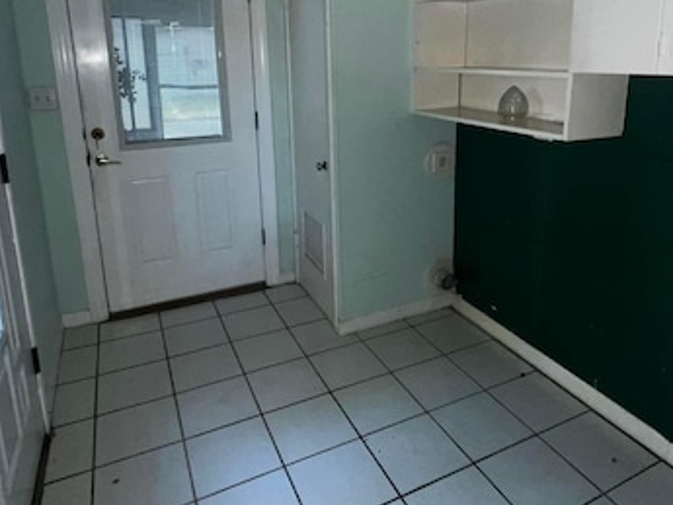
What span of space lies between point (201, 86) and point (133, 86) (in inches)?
13.9

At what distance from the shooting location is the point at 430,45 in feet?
7.62

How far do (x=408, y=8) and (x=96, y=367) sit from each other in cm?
236

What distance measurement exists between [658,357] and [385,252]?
4.47 feet

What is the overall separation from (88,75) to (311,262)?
1.61m

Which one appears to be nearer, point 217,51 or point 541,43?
point 541,43

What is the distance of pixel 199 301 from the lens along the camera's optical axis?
3.17 meters

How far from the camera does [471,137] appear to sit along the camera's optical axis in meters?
2.51

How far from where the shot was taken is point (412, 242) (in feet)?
9.09

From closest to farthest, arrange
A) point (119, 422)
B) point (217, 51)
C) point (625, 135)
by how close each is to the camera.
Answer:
1. point (625, 135)
2. point (119, 422)
3. point (217, 51)

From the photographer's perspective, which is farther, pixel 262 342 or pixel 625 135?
pixel 262 342

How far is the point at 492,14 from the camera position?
2120 mm

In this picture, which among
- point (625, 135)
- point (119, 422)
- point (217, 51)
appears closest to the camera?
point (625, 135)

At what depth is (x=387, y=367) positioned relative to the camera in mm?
2481

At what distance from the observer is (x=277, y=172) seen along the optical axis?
10.1ft

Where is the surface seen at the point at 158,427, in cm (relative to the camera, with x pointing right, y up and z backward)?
(-71, -68, -220)

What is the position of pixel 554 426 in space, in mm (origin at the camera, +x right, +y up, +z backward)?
(902, -681, -2054)

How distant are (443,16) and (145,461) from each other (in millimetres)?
2348

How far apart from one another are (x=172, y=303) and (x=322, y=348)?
3.46 ft

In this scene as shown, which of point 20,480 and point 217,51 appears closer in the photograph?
point 20,480

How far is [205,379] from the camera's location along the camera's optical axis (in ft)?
8.13

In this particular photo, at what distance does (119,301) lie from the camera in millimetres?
3007

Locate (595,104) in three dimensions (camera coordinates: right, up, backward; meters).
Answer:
(0.94, 0.54, -1.60)
